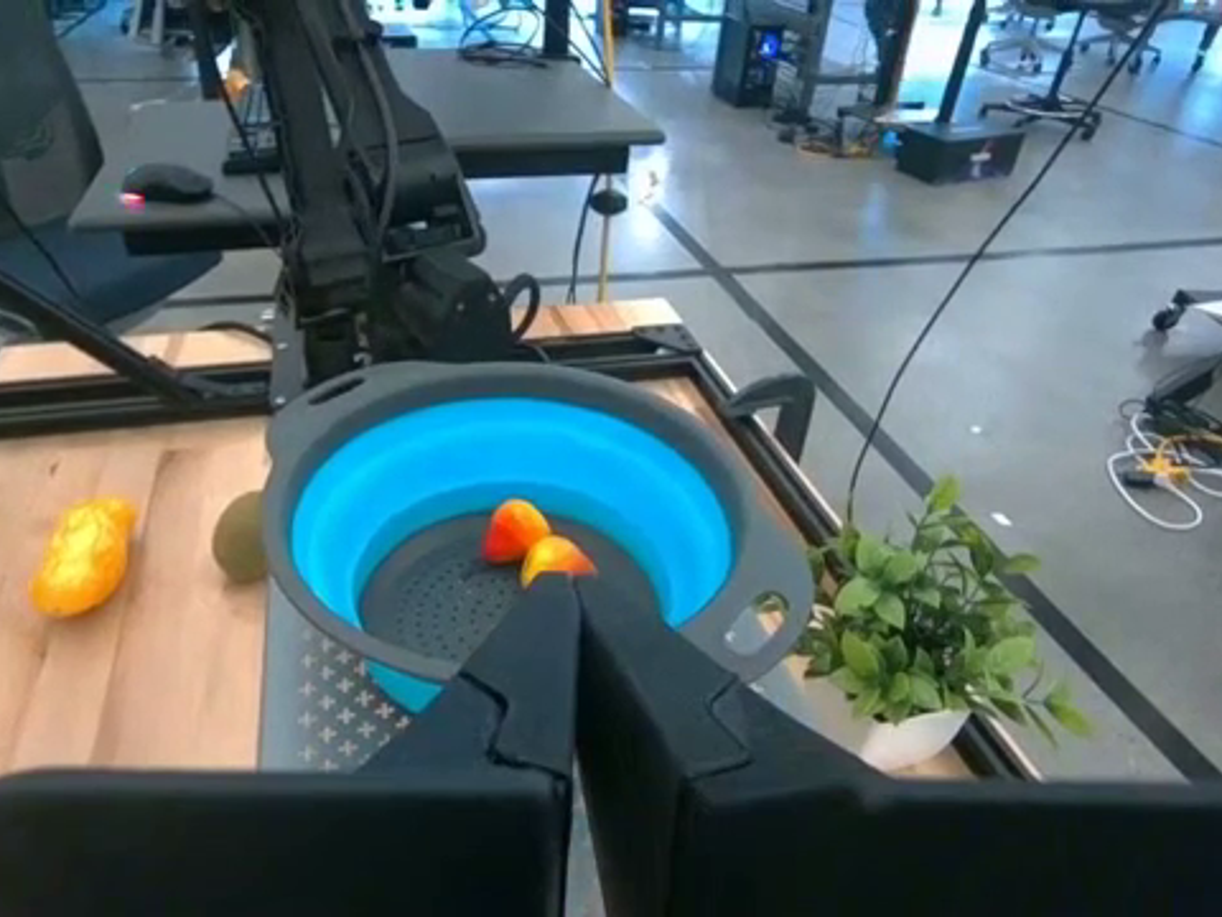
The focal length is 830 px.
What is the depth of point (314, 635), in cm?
37.9
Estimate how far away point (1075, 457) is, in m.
2.225
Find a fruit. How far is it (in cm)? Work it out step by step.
Position in the image: (520, 526)
Endpoints: (484, 555), (535, 509)
Span in pixels = √((535 − 484)² + (555 − 509)²) = 69 px
True span ≈ 3.4 cm
Distance from the camera = focal length × true span / span in pixels = 830 × 3.4 / 69 = 40.9 cm
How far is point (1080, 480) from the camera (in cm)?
214.3
